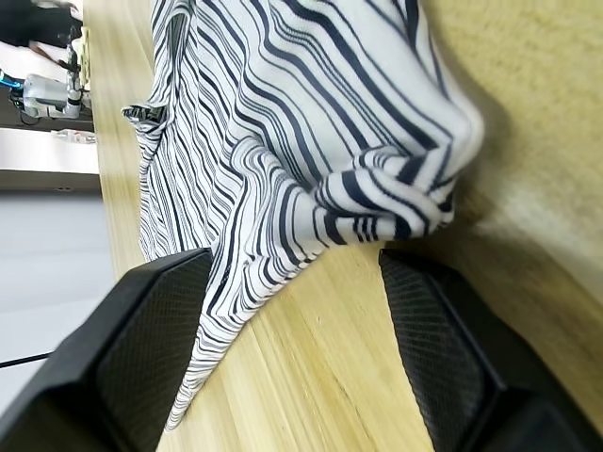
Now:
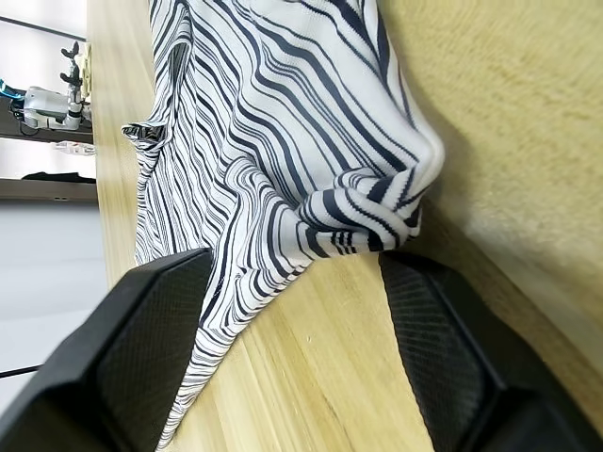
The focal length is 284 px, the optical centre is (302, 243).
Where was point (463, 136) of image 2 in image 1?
[491, 91]
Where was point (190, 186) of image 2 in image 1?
[194, 169]
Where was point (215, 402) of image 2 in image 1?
[223, 385]
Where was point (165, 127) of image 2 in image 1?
[166, 108]
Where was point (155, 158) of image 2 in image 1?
[157, 141]
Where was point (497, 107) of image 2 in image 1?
[531, 57]
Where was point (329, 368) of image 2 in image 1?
[340, 349]
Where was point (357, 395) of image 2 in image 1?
[370, 376]
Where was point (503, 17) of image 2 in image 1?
out of view
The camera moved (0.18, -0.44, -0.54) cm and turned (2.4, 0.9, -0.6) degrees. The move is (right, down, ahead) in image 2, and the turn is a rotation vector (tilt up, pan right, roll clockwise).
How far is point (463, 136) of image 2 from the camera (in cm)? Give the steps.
Same point in image 1: (491, 91)
Lens distortion: small
With the camera's turn undone = (491, 91) rotated by (-2.4, -0.9, 0.6) degrees = (482, 109)
Shift in y = 109 - 136 = -27 px
Pixels from centre = 109 - 243 = -134 px
Depth = (focal length * move down - pixels from centre * move ahead) / shift = (284 * (-0.44) - (-134) * (-0.54)) / (-27) = (-124.96 - 72.36) / (-27) = -197.32 / (-27) = 7.3 cm
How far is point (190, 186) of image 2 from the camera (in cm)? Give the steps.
Same point in image 1: (194, 169)
Lens distortion: small
With the camera's turn undone = (194, 169) rotated by (-2.4, -0.9, 0.6) degrees = (191, 180)
Shift in y = 180 - 186 = -6 px, too small to triangulate
Depth by eye: about 20.5 cm
